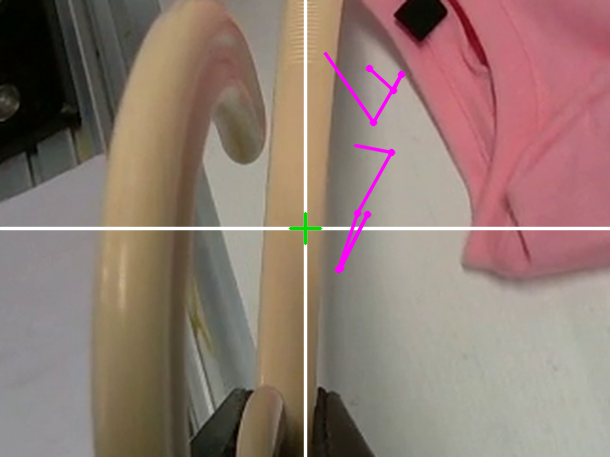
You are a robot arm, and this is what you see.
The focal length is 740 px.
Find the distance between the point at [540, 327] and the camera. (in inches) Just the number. 11.1
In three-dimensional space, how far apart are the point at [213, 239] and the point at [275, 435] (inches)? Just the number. 9.4
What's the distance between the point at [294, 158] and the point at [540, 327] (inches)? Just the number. 6.8
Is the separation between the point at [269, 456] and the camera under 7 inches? Yes.
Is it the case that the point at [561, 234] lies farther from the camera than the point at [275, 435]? Yes.
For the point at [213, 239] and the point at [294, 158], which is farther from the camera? point at [213, 239]
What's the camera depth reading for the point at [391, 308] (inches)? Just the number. 12.1
